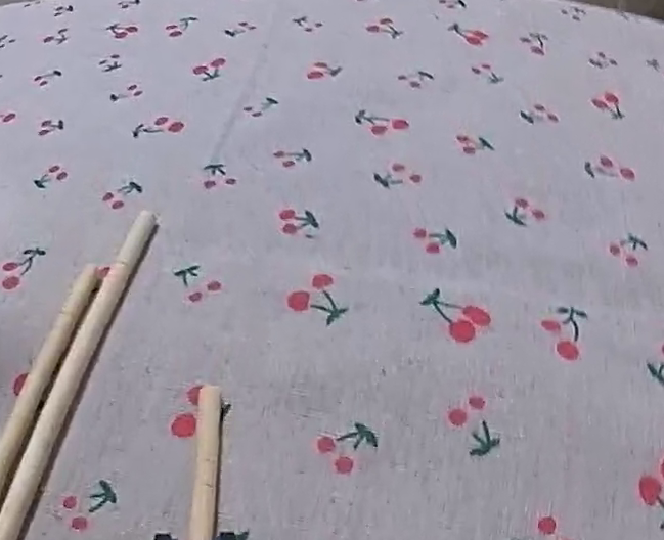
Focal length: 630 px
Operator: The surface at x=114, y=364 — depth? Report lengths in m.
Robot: It's 0.152 meters away.
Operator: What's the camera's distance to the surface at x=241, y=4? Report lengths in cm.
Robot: Looks like 28.7 centimeters.
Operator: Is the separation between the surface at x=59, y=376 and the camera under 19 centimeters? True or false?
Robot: True.
